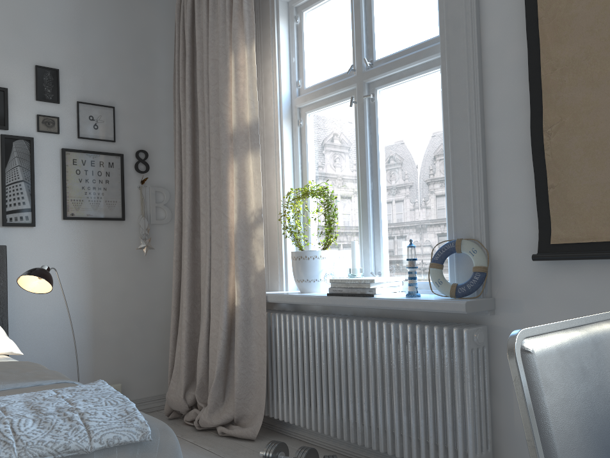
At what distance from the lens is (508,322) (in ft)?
6.72

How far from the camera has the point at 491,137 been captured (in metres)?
2.11

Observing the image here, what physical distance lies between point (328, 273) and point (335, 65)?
1.09m

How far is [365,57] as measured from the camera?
8.88ft

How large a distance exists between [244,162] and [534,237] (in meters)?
1.55

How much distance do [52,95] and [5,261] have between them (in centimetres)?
101

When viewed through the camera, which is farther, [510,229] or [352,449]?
[352,449]

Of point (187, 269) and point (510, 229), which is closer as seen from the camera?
point (510, 229)

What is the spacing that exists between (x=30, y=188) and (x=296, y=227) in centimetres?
152

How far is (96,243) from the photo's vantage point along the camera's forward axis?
343 centimetres

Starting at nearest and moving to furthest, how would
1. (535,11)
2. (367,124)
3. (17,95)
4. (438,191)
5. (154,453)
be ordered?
1. (154,453)
2. (535,11)
3. (438,191)
4. (367,124)
5. (17,95)

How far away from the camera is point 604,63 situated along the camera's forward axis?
177 cm

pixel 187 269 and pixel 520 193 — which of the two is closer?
pixel 520 193

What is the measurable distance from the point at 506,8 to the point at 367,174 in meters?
0.93

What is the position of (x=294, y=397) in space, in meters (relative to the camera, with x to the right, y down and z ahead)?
(-0.05, 0.83, 2.77)

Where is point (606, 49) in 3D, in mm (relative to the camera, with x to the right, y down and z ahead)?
(932, -554, 1763)

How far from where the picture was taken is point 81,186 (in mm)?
3386

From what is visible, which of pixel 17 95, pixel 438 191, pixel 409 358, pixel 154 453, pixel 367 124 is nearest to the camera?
pixel 154 453

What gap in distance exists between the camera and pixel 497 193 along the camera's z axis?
6.86 ft

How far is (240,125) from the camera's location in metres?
2.98

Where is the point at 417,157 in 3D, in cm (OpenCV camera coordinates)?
(50, -32, 254)

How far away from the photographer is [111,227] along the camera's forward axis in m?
3.49

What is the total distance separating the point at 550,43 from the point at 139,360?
2867 mm
